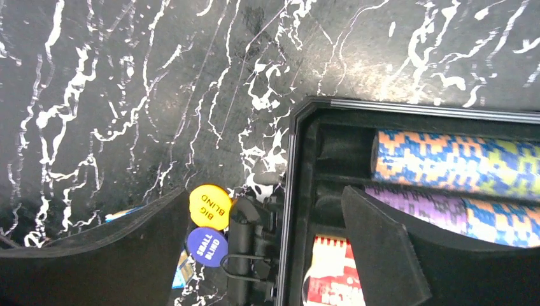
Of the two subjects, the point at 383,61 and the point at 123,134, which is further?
the point at 123,134

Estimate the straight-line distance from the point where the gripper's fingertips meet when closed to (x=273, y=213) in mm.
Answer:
79

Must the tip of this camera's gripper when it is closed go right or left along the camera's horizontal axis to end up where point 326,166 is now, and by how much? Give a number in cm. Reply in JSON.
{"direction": "right", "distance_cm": 5.3}

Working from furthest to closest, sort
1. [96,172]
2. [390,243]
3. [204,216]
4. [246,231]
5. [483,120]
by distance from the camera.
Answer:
[96,172], [204,216], [246,231], [483,120], [390,243]

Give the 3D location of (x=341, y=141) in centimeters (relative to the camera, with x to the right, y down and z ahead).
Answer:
(5.8, -1.2, 22.9)

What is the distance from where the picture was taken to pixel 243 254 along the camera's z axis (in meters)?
0.258

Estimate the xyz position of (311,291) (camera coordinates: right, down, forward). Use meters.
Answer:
(0.035, 0.115, 0.234)

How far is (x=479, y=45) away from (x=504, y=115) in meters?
0.065

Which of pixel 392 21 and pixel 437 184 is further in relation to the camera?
pixel 392 21

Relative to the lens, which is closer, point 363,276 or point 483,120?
point 363,276

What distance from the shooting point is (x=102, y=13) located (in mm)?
261

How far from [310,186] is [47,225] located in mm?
343

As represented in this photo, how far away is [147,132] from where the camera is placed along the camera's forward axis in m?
0.279

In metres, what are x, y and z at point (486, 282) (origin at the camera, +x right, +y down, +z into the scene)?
(0.042, 0.024, 0.053)

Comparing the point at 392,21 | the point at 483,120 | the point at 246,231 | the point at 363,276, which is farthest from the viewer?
the point at 246,231

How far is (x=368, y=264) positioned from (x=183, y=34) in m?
0.238

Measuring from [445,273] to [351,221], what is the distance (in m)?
0.068

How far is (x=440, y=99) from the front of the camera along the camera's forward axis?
0.697 feet

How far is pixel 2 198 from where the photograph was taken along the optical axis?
0.349 metres

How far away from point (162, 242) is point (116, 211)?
0.246 metres

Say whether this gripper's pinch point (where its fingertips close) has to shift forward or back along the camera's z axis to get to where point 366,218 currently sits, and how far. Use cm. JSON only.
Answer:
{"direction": "back", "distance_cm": 3.9}

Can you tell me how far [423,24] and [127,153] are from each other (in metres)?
0.296

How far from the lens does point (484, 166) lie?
0.174m

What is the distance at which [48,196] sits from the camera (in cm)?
33.0

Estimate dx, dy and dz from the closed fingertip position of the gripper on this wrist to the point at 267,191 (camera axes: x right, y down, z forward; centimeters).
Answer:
(0.5, 1.6, 11.3)

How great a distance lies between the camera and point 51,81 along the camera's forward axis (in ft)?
0.959

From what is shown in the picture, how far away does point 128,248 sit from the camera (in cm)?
8.2
